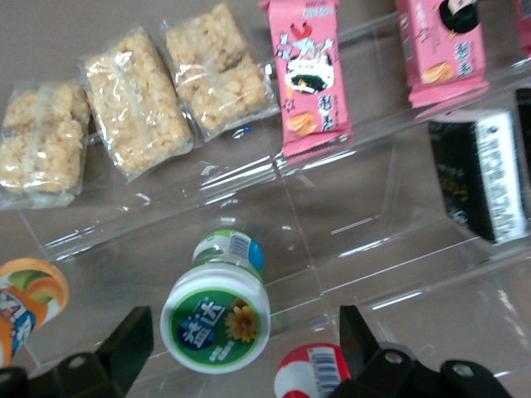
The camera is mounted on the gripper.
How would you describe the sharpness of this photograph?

Slightly soft and blurry

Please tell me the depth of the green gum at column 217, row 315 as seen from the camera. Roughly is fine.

16 centimeters

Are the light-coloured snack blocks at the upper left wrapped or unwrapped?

They are wrapped in clear plastic.

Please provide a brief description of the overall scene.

Several packaged products are arranged on a clear plastic display with raised dividers. Wrapped snack blocks and pink packets occupy the upper part, while a white container with a green label, a black box and other partly visible packages appear elsewhere. Dark gripper parts are visible along the bottom edge.

